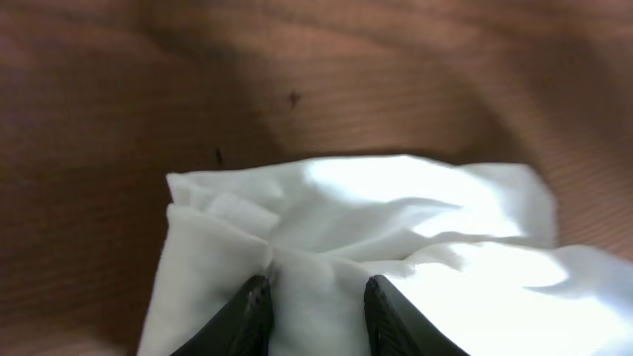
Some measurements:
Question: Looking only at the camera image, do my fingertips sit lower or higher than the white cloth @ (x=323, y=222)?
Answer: lower

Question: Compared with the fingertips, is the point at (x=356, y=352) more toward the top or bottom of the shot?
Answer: bottom

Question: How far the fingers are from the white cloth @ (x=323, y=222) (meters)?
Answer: roughly 0.033 meters

